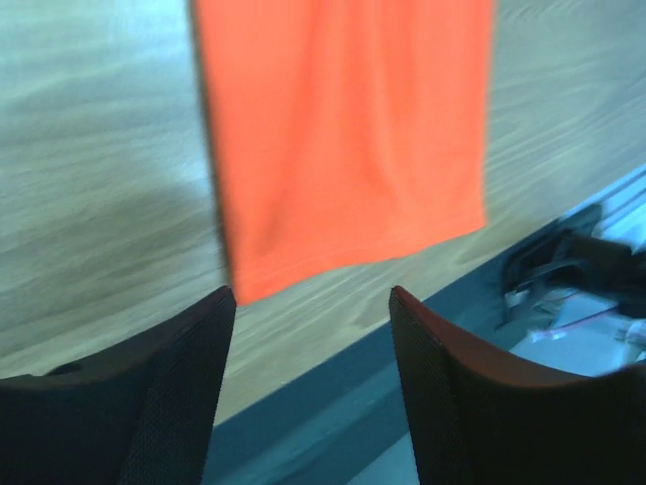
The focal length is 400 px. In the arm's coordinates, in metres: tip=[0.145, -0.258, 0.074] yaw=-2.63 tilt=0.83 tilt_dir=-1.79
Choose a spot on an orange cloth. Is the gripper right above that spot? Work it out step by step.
Orange cloth: pixel (348, 103)
Where the gripper would land: (232, 246)
Error right in the image ≈ 0.075 m
Error up in the image ≈ 0.071 m
Image right, in the arm's axes = (cos(yaw), sin(yaw)) = (cos(-2.63), sin(-2.63)) = (-0.872, -0.490)
Image up, in the arm's axes = (-sin(yaw), cos(yaw)) = (0.490, -0.872)
Move = error right × image right + error up × image up = 0.075 × (-0.872, -0.490) + 0.071 × (0.490, -0.872) = (-0.031, -0.099) m
Target = tip + move = (0.145, -0.258) + (-0.031, -0.099) = (0.114, -0.357) m
Length of the move = √((-0.031)² + (-0.099)²) = 0.104 m
Lined up (within 0.02 m)? 0.104 ≥ 0.02, so no
